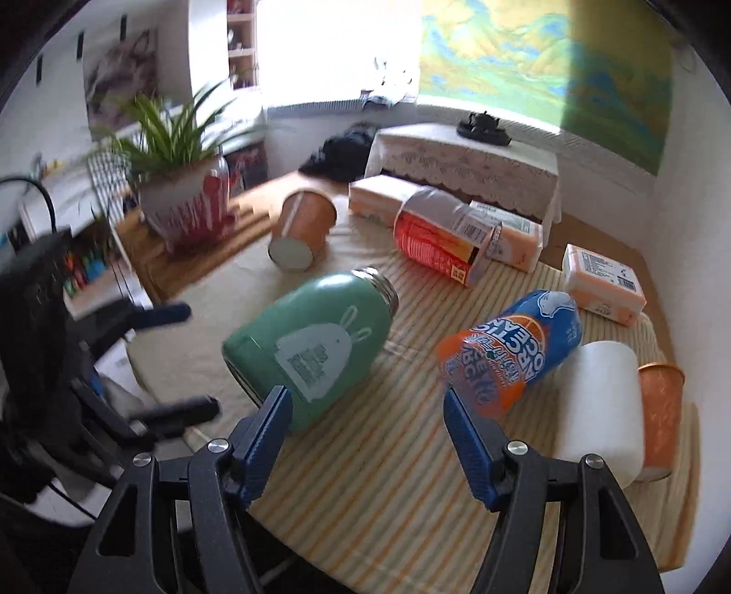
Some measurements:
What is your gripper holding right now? Nothing
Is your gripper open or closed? Open
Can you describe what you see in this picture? A striped cloth-covered table holds a green bottle lying on its side, two labelled plastic bottles, brown cups, a white cylinder and several small boxes, with a potted plant and a lace-covered table by a window behind.
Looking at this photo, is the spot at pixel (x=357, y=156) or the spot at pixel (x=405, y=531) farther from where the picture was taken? The spot at pixel (x=357, y=156) lies farther out.
